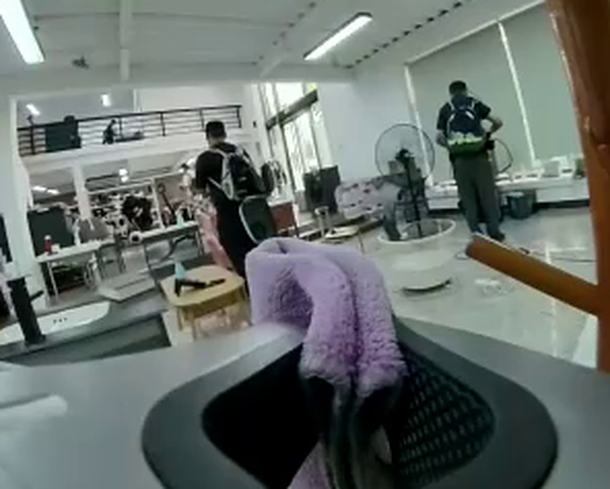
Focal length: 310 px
Looking at this photo, is the pole at [606, 168] farther from the camera than the spot at pixel [557, 83]? nope
Not the pixel distance, the real one: how far is the spot at pixel [442, 242] from the spot at pixel [503, 188]? 1.96 metres
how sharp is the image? a bit soft and blurry
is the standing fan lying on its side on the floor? no, the fan is standing upright.
Now find how far the pole at [606, 168] is from the spot at pixel [557, 83]. 4.01 metres
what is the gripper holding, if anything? a fuzzy purple cloth
Determine whether the spot at pixel [374, 184] or the spot at pixel [503, 188] is closer to the camera. the spot at pixel [503, 188]
